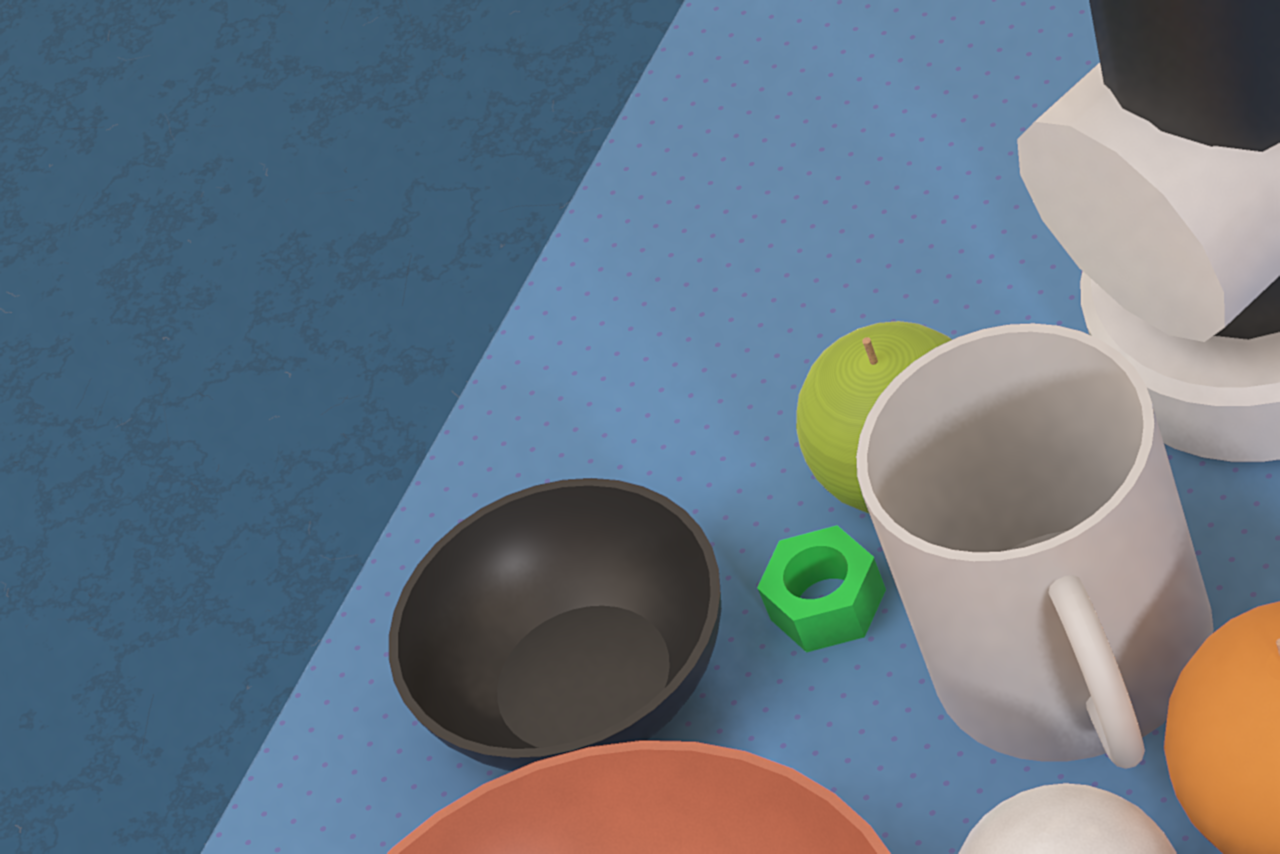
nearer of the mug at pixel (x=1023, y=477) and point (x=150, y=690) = The mug at pixel (x=1023, y=477).
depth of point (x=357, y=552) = 2.46 m.
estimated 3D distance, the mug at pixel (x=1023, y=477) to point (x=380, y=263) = 1.30 m.
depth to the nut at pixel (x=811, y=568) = 1.36 m.
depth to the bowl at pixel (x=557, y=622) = 1.38 m.
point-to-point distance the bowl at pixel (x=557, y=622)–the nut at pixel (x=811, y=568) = 0.08 m.
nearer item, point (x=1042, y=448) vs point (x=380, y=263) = Point (x=1042, y=448).
